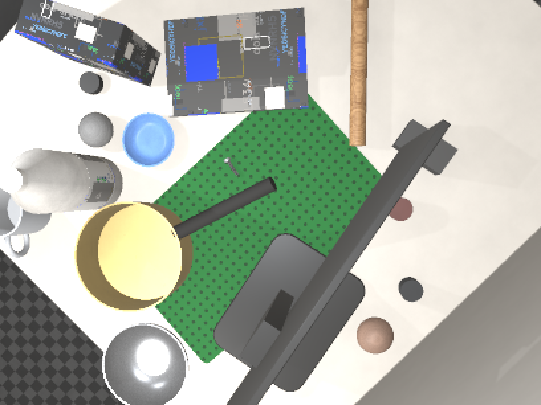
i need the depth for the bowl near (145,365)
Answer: 1.129 m.
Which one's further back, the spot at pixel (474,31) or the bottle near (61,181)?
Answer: The spot at pixel (474,31).
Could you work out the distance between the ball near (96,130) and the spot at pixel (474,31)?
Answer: 0.597 m.
